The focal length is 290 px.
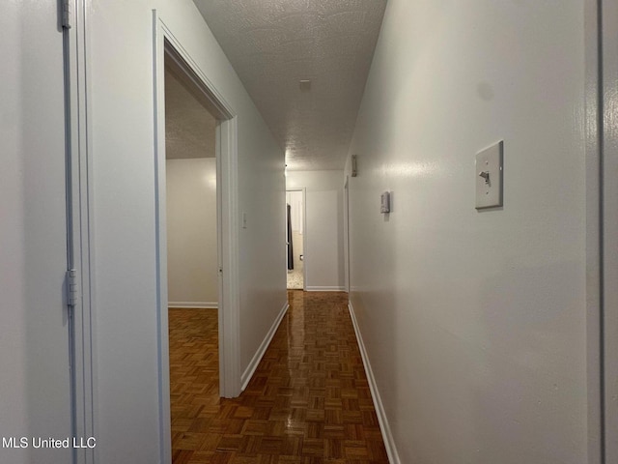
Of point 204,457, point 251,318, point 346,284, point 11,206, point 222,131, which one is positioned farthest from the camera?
point 346,284

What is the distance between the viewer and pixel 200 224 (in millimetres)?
4480

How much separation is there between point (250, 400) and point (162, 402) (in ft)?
3.03

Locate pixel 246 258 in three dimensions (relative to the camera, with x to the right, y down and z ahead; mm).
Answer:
(-495, 211, 2268)

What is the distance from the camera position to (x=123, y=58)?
3.15 ft

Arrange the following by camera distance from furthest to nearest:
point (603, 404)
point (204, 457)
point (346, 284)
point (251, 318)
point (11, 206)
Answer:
point (346, 284)
point (251, 318)
point (204, 457)
point (11, 206)
point (603, 404)

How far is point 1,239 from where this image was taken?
23.7 inches

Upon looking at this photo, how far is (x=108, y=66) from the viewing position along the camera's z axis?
90 cm

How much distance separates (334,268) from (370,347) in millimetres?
3224

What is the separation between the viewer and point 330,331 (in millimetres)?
3275

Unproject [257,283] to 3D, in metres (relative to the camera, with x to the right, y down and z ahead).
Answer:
(-0.47, 0.47, 2.58)

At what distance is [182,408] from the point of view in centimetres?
187

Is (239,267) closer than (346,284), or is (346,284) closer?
(239,267)

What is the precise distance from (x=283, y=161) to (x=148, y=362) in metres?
3.33

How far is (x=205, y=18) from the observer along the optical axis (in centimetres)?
154

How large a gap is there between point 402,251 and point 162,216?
3.34 ft

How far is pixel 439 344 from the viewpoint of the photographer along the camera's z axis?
2.76 feet

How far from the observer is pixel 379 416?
5.56ft

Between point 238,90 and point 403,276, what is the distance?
1790 millimetres

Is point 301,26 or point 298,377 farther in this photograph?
point 298,377

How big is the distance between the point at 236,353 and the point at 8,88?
1783 mm

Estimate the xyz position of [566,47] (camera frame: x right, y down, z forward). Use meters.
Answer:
(0.35, -0.25, 0.39)

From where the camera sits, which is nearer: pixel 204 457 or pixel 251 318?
pixel 204 457
